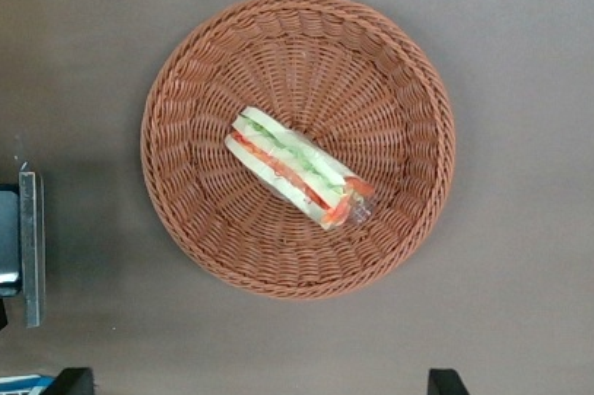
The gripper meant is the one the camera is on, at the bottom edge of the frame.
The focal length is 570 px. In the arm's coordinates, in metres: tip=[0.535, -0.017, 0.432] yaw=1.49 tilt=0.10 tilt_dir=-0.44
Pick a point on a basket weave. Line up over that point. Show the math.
Basket weave: at (314, 59)
Spot straight below the gripper: (304, 158)
Gap right in the picture ~ 0.009 m
Gap up in the picture ~ 0.081 m
Picture right, in the arm's axes = (cos(yaw), sin(yaw)) = (cos(1.49), sin(1.49)) = (0.081, 0.997)
Picture up, in the arm's axes = (-sin(yaw), cos(yaw)) = (-0.997, 0.081)
Move = gap right * picture right + gap up * picture up = 0.009 * (0.081, 0.997) + 0.081 * (-0.997, 0.081) = (-0.080, 0.016) m
Target = tip + move = (0.535, -0.017) + (-0.080, 0.016) = (0.455, -0.001) m
Distance to move = sqrt((-0.080)**2 + 0.016**2) = 0.082 m
Lined up before moving (within 0.02 m)? 0.082 >= 0.02, so no
